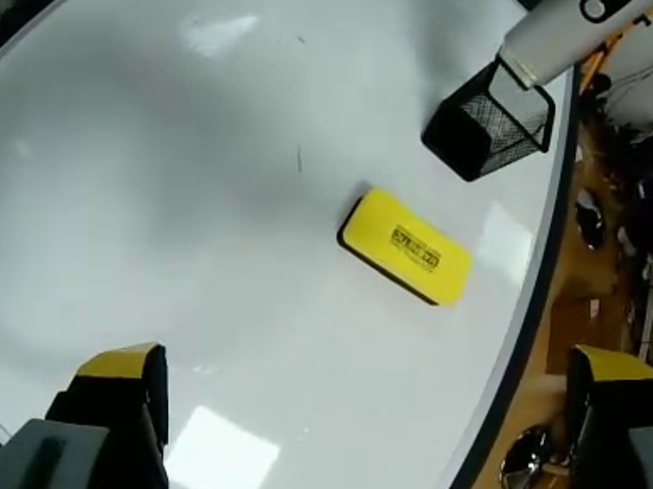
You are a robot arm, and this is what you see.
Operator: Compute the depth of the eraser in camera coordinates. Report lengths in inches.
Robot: It's about 11 inches away.
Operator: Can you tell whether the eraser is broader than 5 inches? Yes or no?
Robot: no
